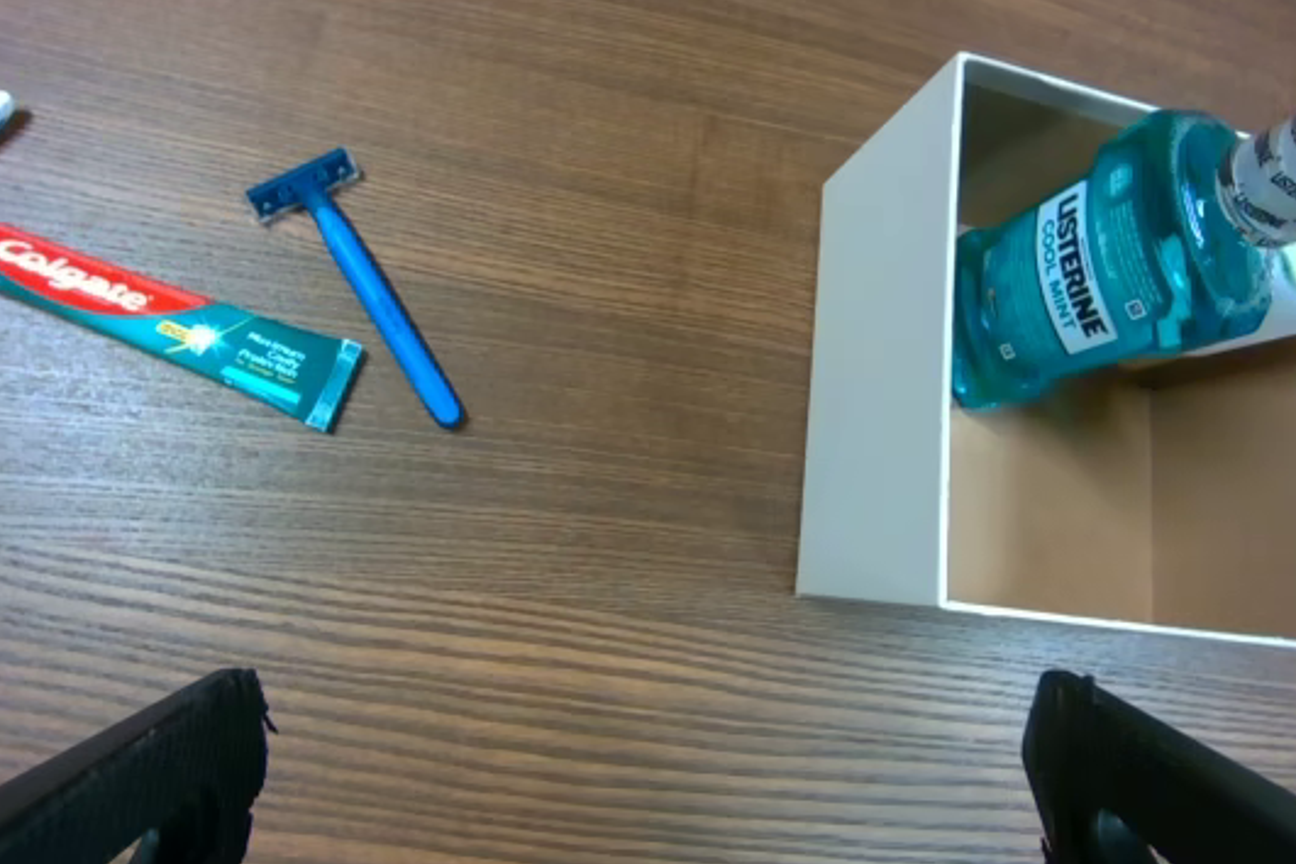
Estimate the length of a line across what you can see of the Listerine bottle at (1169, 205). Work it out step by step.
Real size ≈ 7.2 cm
Endpoints: (1144, 120), (1211, 343)
Size in pixels = √((1211 - 1144)² + (343 - 120)²) = 233 px
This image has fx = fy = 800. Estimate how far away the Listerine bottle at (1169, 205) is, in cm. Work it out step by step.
Distance = focal length × real size / size in pixels = 800 × 7.2 / 233 = 24.7 cm
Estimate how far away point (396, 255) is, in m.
0.309
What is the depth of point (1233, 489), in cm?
33.7
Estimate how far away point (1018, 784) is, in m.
0.336
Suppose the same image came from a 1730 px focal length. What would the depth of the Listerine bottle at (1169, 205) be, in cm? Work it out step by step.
Distance = focal length × real size / size in pixels = 1730 × 7.2 / 233 = 53.5 cm
